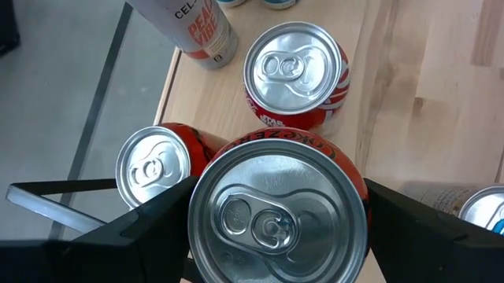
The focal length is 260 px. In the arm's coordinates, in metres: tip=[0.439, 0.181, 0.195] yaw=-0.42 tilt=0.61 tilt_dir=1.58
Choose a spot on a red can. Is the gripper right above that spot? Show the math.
Red can: at (280, 212)
Spot straight below the gripper: (277, 188)
Offset right in the picture ~ 0.007 m
Offset up in the picture ~ -0.008 m
Picture right, in the arm's axes = (cos(yaw), sin(yaw)) = (cos(-0.42), sin(-0.42)) = (0.913, -0.408)
Picture up, in the arm's axes = (-sin(yaw), cos(yaw)) = (0.408, 0.913)
Move = offset right * picture right + offset up * picture up = 0.007 * (0.913, -0.408) + (-0.008) * (0.408, 0.913) = (0.003, -0.010) m
New position = tip + move = (0.439, 0.181) + (0.003, -0.010) = (0.442, 0.171) m
Length of the move = sqrt(0.003**2 + (-0.010)**2) = 0.010 m
Lined up (within 0.02 m)? 0.010 < 0.02, so yes
